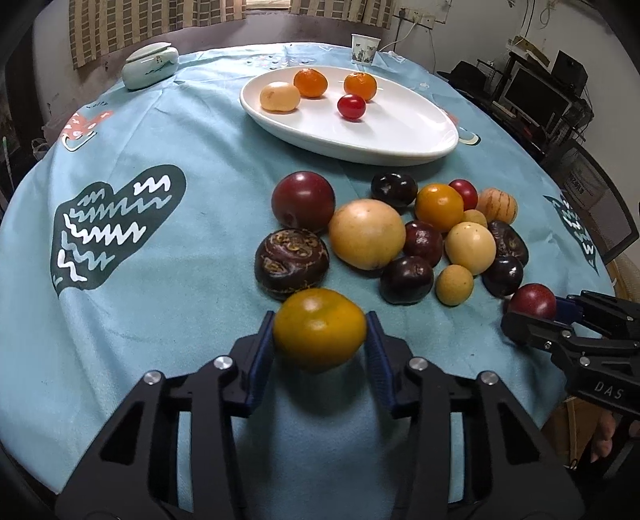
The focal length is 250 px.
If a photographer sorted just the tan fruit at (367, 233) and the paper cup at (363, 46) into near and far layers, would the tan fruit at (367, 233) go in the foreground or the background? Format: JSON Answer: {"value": "the foreground"}
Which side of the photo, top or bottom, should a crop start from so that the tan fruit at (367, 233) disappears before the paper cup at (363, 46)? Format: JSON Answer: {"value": "bottom"}
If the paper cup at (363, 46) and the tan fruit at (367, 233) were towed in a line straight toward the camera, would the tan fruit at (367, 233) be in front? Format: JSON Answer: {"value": "yes"}
